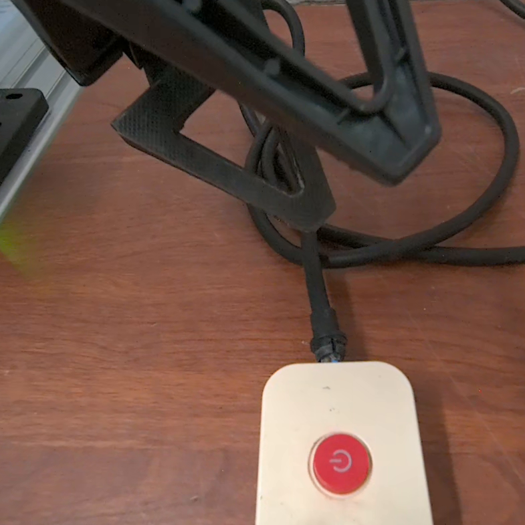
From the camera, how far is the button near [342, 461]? 4.9 inches or so.
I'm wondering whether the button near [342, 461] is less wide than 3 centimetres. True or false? true
